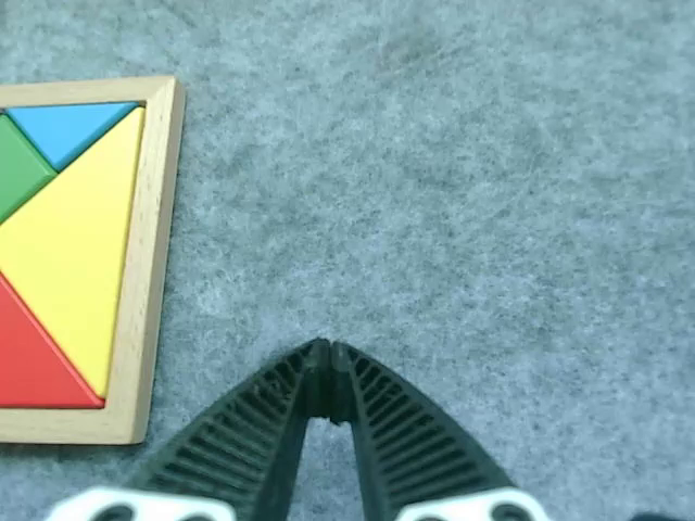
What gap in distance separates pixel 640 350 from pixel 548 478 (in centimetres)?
4.4

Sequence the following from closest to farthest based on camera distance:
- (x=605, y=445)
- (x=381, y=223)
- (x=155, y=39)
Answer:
(x=605, y=445) < (x=381, y=223) < (x=155, y=39)

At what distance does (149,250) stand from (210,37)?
0.08 meters

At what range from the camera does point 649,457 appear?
5.08 inches

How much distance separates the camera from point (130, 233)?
6.01 inches

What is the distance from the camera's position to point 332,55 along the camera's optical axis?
0.563ft

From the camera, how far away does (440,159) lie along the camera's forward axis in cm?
15.8

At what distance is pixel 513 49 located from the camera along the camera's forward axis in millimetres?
166

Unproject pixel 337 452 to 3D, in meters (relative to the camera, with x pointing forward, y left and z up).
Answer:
(0.138, 0.007, -0.054)

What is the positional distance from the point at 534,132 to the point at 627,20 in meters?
0.05

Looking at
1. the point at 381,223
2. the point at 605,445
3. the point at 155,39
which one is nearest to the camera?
the point at 605,445

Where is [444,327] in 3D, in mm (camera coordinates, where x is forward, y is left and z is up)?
(145, -25, -20)

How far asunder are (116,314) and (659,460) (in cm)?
15.6

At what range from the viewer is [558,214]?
0.489 ft

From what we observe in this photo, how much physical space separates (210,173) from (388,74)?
0.227 ft

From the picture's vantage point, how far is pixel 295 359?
0.12 metres

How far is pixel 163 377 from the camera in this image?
0.488 ft

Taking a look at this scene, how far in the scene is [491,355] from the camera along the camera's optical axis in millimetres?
141

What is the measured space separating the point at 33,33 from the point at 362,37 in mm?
129

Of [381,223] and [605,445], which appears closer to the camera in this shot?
[605,445]

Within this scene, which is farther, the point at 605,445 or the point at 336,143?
the point at 336,143

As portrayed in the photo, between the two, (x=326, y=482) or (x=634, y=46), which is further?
(x=634, y=46)

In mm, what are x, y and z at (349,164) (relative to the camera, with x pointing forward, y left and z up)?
(160, 4, 32)
